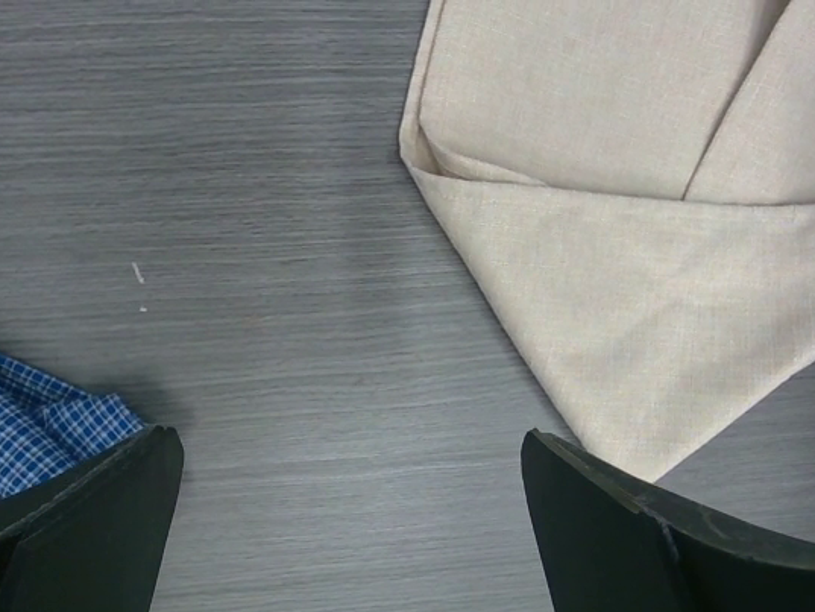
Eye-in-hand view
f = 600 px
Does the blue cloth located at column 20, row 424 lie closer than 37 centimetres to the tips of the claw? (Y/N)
Y
